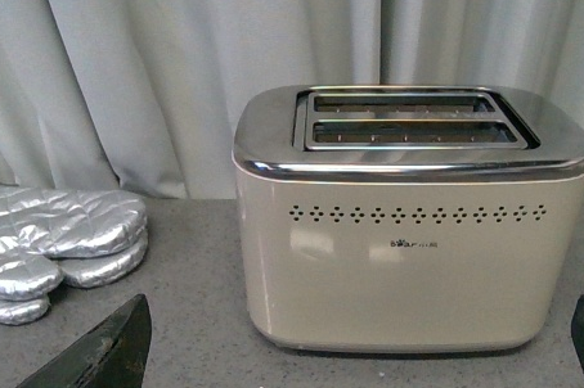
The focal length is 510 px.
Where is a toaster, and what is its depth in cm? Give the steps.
Pixel: (409, 212)
Endpoints: (239, 219), (575, 219)
Apparent size = 575 - 239 = 336 px
Actual size: about 23.0 cm
Depth = focal length * actual size / apparent size = 510 * 23.0 / 336 = 34.9 cm
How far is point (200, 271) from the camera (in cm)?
52.0
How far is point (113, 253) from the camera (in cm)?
50.7
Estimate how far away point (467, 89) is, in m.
0.448
